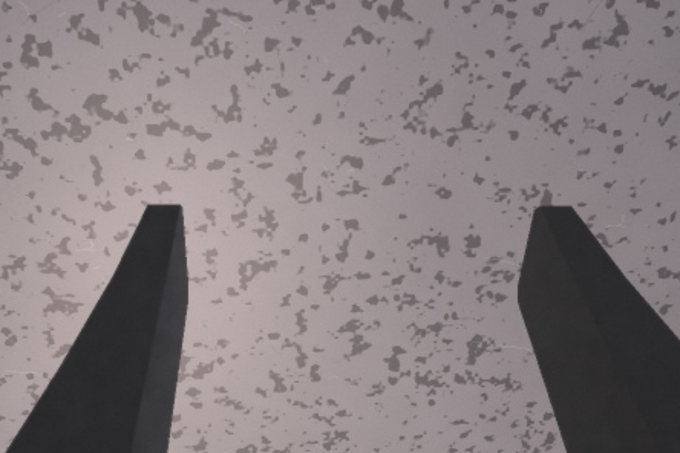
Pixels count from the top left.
> Is the gripper going to be short of the surface at x=23, y=184 even after moving 10 inches in the direction it points? (yes/no)
No.
> Is the gripper going to be short of the surface at x=161, y=63 even after moving 15 inches in the direction it points? (yes/no)
No.
> Is the gripper going to be short of the surface at x=330, y=276 even after moving 5 inches in the direction it points? (yes/no)
Yes.
> Do I correct left or right to get aligned with the surface at x=23, y=184?
To reach the surface at x=23, y=184, the hand has to go left.
> Is the surface at x=330, y=276 higher or lower than the gripper's aim point in the wrist camera, and by what distance? [inches]
In end-effector coordinates, the vertical delta from the gripper's pointing axis to the surface at x=330, y=276 is 6.0 inches down.
> The surface at x=161, y=63 is to the right of the end effector, true? (yes/no)
No.
